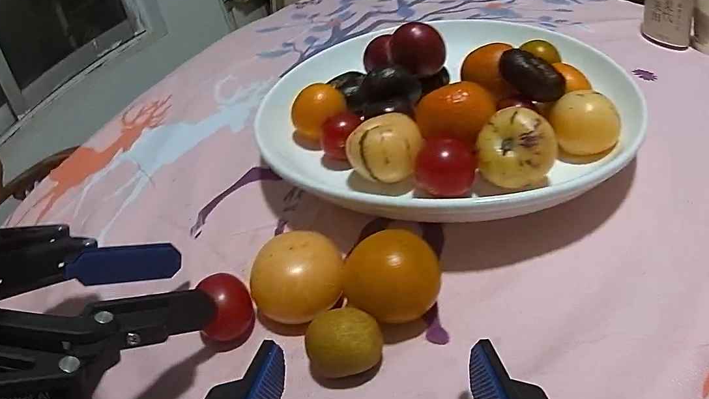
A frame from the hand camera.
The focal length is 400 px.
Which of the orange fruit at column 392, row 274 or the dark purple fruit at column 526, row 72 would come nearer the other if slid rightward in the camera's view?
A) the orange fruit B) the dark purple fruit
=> A
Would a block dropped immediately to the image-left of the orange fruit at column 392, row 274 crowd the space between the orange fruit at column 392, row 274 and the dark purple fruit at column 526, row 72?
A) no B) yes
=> A
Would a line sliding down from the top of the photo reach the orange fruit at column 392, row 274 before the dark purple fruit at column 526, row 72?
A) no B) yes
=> A
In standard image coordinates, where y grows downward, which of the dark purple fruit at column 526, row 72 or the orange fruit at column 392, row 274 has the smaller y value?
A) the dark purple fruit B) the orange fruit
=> A
